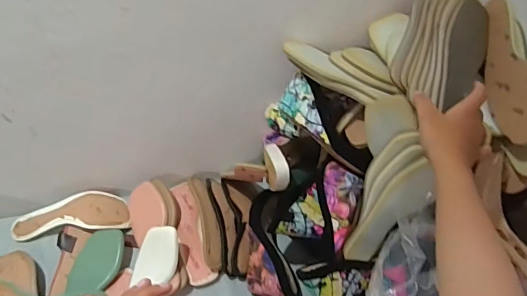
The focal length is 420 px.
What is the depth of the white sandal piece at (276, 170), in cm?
71.2
